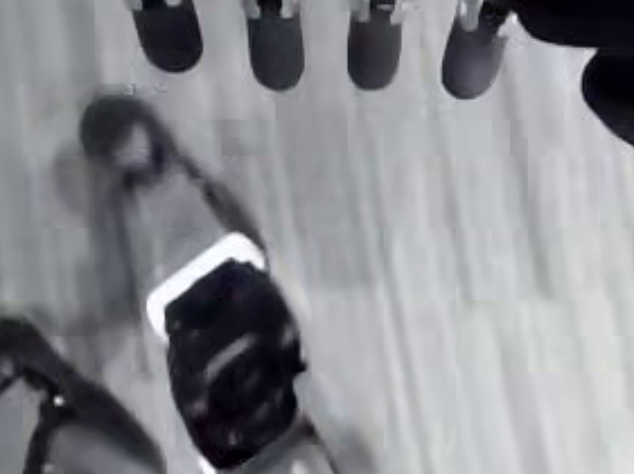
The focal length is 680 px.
Estimate depth: point (86, 231).
a: 613 millimetres
b: 1202 millimetres
c: 2358 millimetres
d: 4627 millimetres
a
Estimate depth: point (409, 211).
a: 6605 millimetres
b: 659 millimetres
c: 1421 millimetres
d: 3064 millimetres
b
Estimate depth: point (321, 206).
a: 649 millimetres
b: 1607 millimetres
c: 412 millimetres
d: 1021 millimetres
a
Estimate depth: point (402, 190).
a: 659 millimetres
b: 312 millimetres
c: 148 millimetres
a
Estimate depth: point (181, 125).
a: 292 millimetres
b: 628 millimetres
c: 63 millimetres
d: 136 millimetres
b
